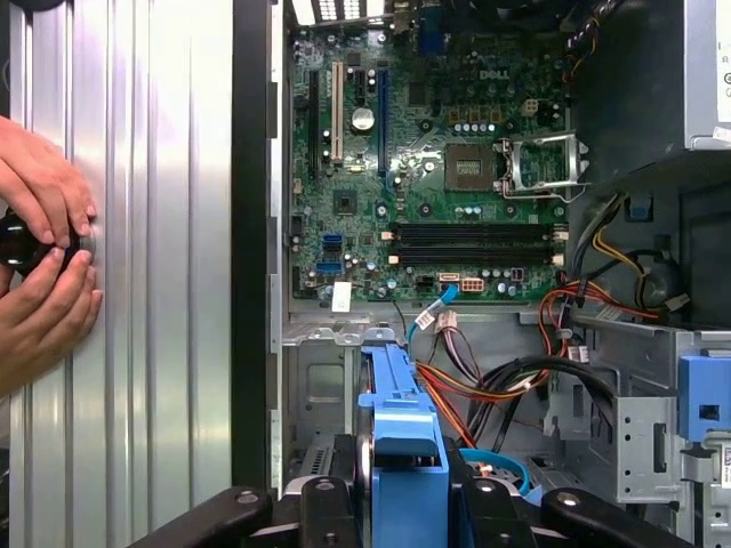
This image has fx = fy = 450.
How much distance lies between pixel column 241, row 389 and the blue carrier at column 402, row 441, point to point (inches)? 5.9
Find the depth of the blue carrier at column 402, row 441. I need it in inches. 4.7
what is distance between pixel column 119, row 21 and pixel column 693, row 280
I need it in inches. 22.6
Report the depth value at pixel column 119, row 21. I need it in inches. 16.7
